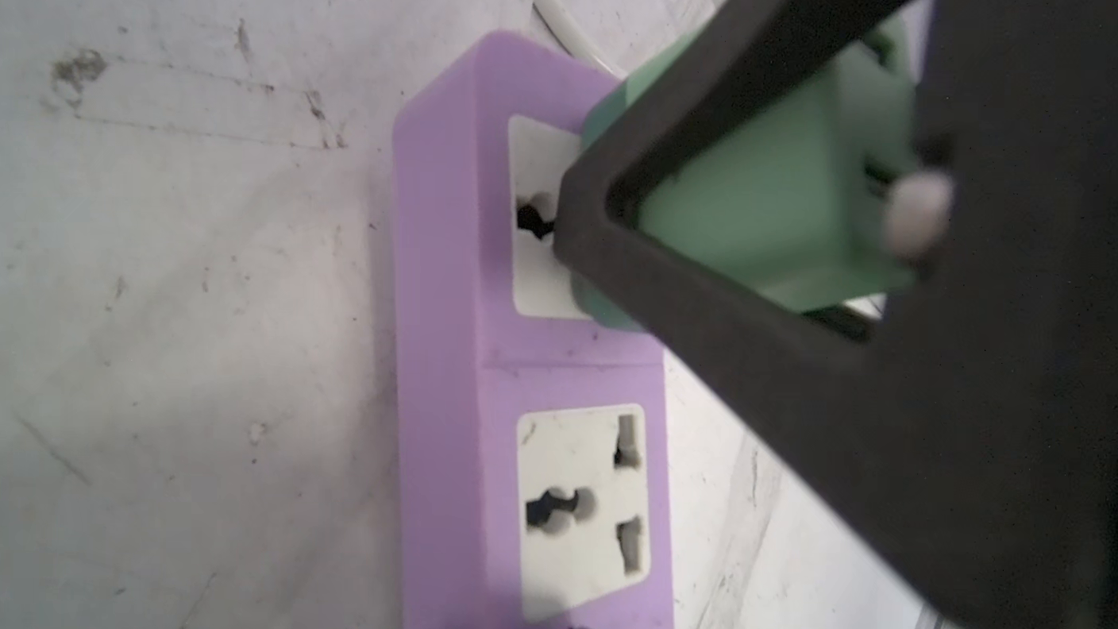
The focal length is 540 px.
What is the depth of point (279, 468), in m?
0.108
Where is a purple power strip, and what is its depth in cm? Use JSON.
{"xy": [492, 363], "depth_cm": 9.0}
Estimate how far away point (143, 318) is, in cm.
9.8
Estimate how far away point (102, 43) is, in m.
0.100
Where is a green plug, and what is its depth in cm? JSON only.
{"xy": [772, 201], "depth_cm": 6.9}
